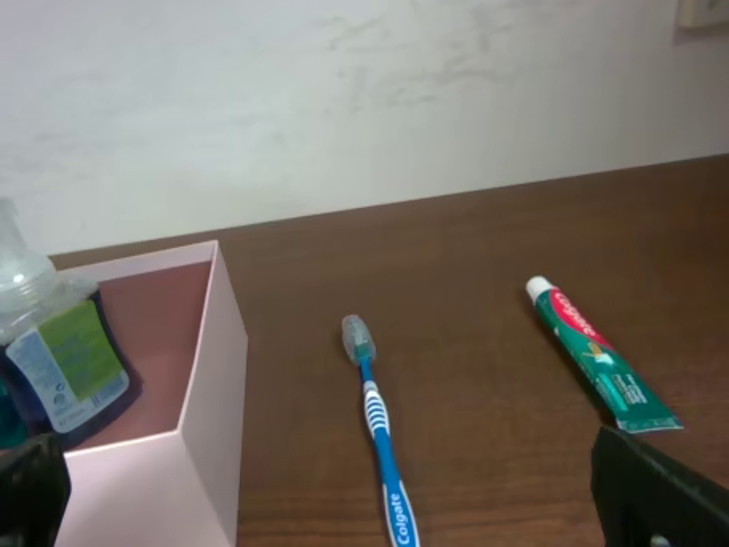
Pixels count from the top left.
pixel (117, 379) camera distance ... 13.9 in
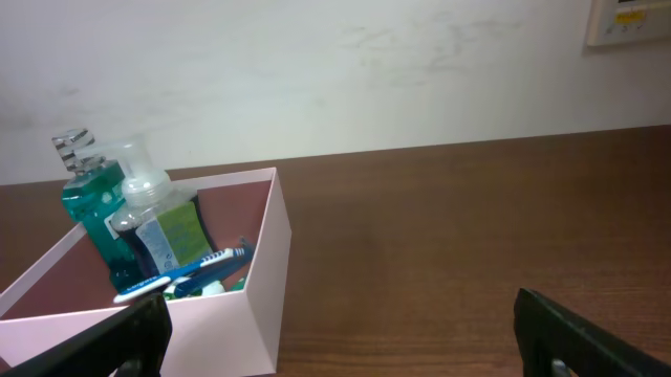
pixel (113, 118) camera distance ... 25.3 in
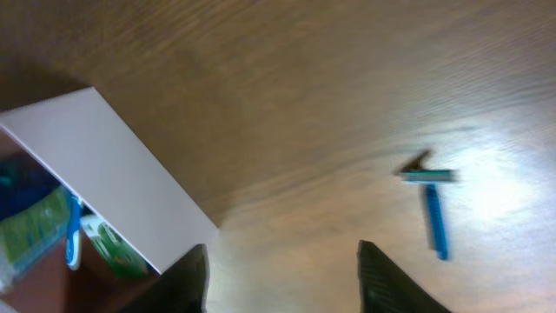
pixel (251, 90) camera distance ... 9.7 in
